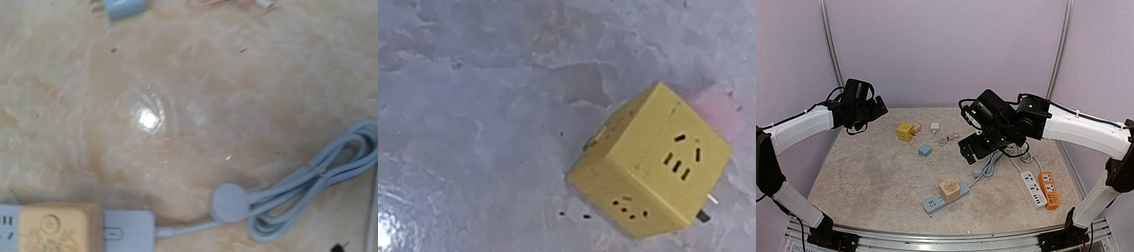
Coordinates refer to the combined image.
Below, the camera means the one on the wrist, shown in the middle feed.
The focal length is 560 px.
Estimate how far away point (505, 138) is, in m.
0.319
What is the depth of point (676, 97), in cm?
30.0
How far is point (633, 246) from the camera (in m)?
0.320
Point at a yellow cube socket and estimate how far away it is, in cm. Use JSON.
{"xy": [660, 160], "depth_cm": 28.1}
